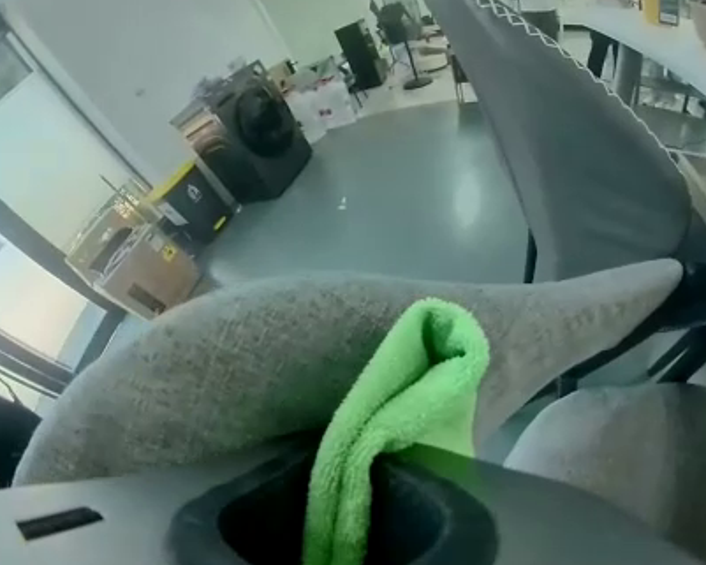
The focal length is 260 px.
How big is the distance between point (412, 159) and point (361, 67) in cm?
313.8

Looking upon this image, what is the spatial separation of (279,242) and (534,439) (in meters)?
1.468

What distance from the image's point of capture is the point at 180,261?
1.468 metres

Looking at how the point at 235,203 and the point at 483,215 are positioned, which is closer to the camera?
the point at 483,215

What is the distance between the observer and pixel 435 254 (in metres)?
1.059

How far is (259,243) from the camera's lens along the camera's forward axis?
1.574 meters

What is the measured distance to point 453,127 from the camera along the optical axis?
5.300 feet

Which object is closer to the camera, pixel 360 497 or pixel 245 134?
pixel 360 497

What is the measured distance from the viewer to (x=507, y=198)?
1087 mm

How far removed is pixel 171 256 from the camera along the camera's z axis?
1.415m

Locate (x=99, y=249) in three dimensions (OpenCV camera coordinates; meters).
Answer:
(-1.619, -0.249, 1.290)

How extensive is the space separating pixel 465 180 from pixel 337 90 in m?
1.708

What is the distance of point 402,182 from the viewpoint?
142.6 centimetres

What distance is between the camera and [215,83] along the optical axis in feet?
4.440

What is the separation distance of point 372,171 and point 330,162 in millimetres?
453

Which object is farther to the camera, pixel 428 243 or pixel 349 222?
pixel 349 222

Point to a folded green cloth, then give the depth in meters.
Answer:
[384,432], 0.088 meters

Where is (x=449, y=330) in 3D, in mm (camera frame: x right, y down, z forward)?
(37, 18, 97)
